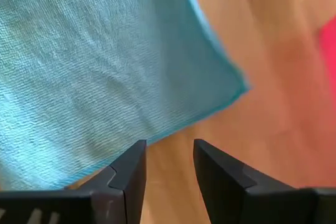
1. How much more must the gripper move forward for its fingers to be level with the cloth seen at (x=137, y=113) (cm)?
5.1 cm in the pointing direction.
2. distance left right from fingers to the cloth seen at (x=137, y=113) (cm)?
That's 2.2 cm left.
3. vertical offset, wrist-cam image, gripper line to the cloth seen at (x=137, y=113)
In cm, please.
Shift 0.1 cm up to line up.
